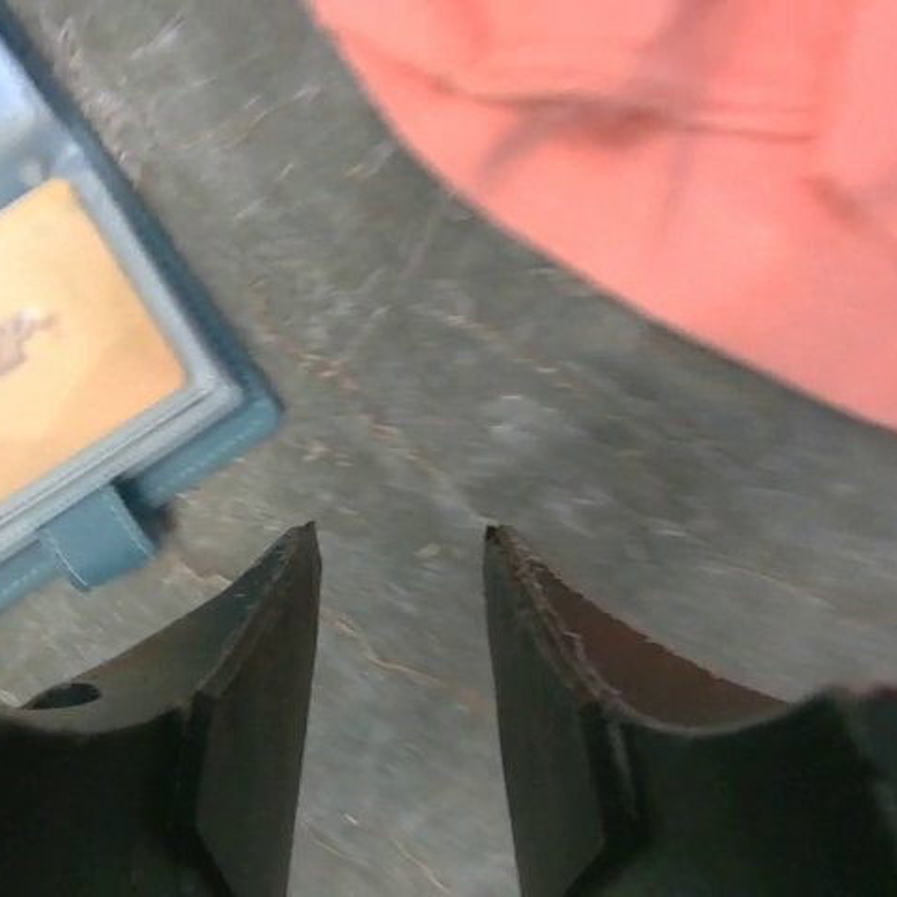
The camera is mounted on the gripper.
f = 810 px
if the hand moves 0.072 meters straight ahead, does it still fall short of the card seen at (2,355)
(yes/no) no
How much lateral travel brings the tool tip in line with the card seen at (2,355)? left 4 inches
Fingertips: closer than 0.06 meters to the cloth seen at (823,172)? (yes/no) no
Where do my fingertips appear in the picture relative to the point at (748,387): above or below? below
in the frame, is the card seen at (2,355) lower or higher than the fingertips higher
